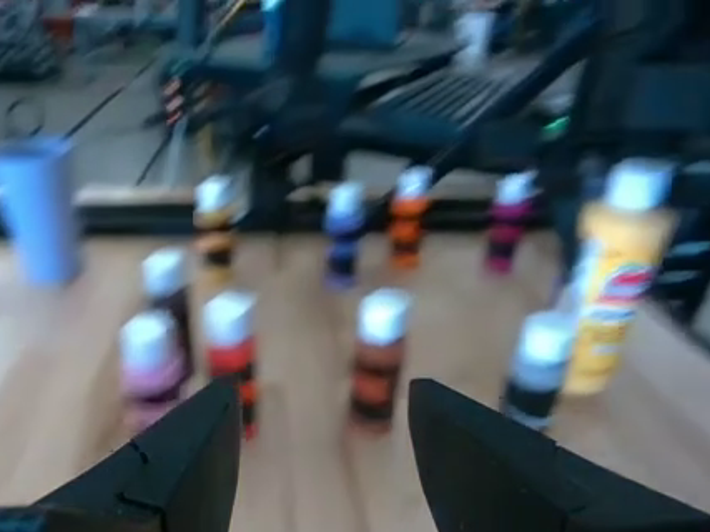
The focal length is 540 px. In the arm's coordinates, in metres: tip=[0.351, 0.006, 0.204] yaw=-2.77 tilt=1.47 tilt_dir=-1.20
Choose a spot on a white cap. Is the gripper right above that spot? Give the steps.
White cap: pixel (384, 308)
Going straight down, the gripper lands: below the image
Gap right in the image ≈ 0.054 m
Gap up in the image ≈ 0.203 m
Image right, in the arm's axes = (cos(yaw), sin(yaw)) = (cos(-2.77), sin(-2.77)) = (-0.932, -0.363)
Image up, in the arm's axes = (-sin(yaw), cos(yaw)) = (0.363, -0.932)
Move = gap right × image right + gap up × image up = 0.054 × (-0.932, -0.363) + 0.203 × (0.363, -0.932) = (0.023, -0.209) m
New position = tip + move = (0.351, 0.006) + (0.023, -0.209) = (0.374, -0.203) m
Length of the move = √(0.023² + (-0.209)²) = 0.210 m
Lined up (within 0.02 m)? 0.210 ≥ 0.02, so no
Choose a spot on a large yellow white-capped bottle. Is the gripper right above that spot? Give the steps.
Large yellow white-capped bottle: pixel (626, 223)
Going straight down, the gripper lands: below the image
Gap right in the image ≈ 0.200 m
Gap up in the image ≈ 0.221 m
Image right, in the arm's axes = (cos(yaw), sin(yaw)) = (cos(-2.77), sin(-2.77)) = (-0.932, -0.363)
Image up, in the arm's axes = (-sin(yaw), cos(yaw)) = (0.363, -0.932)
Move = gap right × image right + gap up × image up = 0.200 × (-0.932, -0.363) + 0.221 × (0.363, -0.932) = (-0.106, -0.279) m
New position = tip + move = (0.351, 0.006) + (-0.106, -0.279) = (0.245, -0.273) m
Length of the move = √((-0.106)² + (-0.279)²) = 0.298 m
Lined up (within 0.02 m)? 0.298 ≥ 0.02, so no
